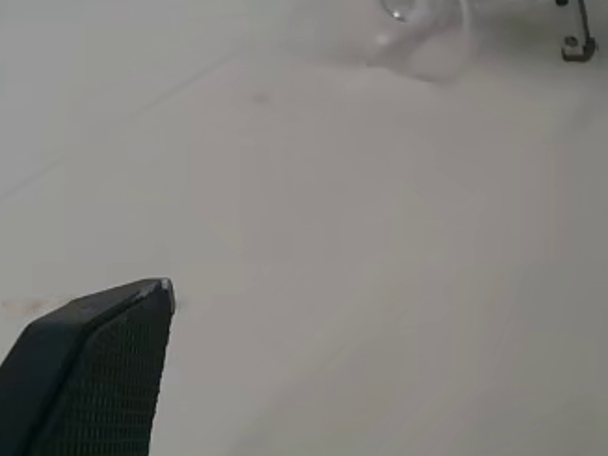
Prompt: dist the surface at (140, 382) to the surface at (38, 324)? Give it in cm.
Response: Approximately 1.5 centimeters

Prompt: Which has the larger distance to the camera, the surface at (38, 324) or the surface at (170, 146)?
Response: The surface at (170, 146)

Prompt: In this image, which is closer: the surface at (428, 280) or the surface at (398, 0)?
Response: The surface at (428, 280)

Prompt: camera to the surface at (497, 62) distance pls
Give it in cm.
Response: Approximately 33.4 centimeters

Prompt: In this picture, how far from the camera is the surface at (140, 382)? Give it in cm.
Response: Approximately 8.9 centimeters

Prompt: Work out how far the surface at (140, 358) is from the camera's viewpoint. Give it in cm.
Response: Approximately 9.0 centimeters

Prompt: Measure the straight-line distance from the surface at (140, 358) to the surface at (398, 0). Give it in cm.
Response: Approximately 29.3 centimeters

